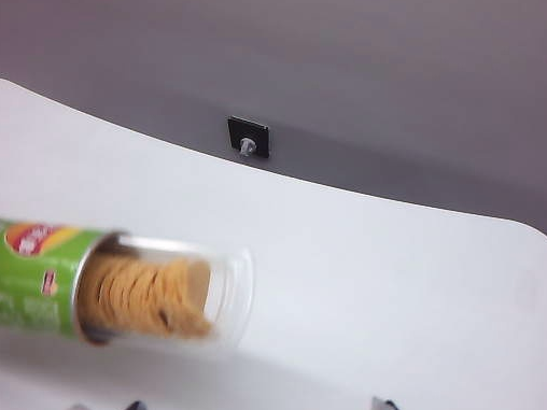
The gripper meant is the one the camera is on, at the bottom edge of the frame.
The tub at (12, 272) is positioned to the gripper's left.
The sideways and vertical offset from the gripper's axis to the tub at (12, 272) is 15 centimeters to the left and 8 centimeters down.
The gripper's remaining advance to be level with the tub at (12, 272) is 15 centimeters.
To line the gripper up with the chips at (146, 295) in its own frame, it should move 8 centimeters to the left and 9 centimeters down.
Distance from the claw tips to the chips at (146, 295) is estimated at 18 centimeters.
